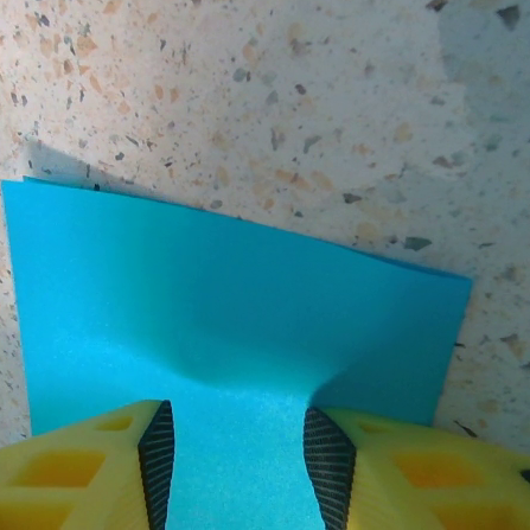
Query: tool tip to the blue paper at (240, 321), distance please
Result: 2 cm
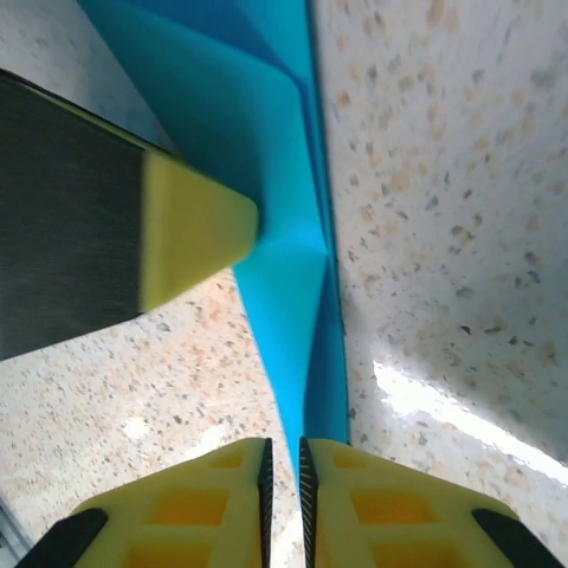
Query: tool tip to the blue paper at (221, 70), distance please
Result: 10 cm
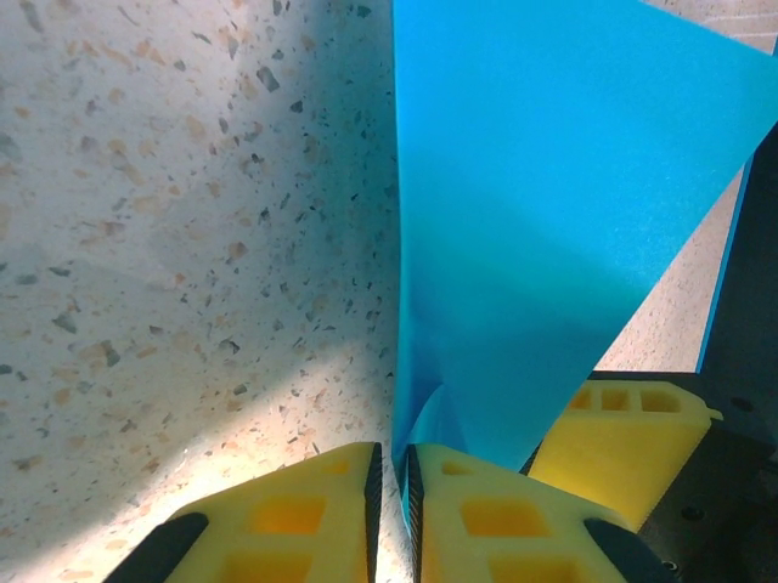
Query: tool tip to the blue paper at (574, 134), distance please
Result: 7 cm
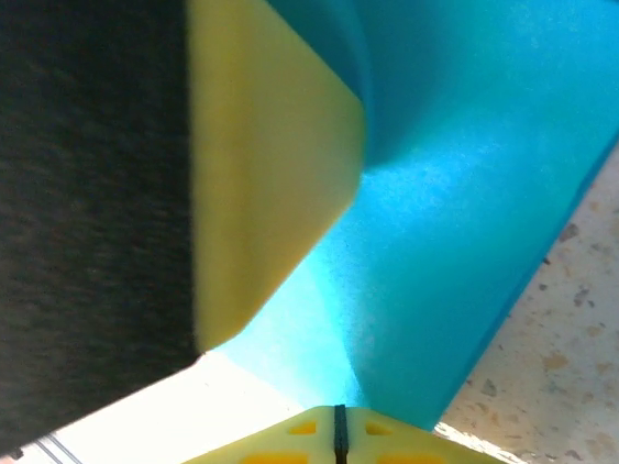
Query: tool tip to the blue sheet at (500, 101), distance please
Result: 7 cm
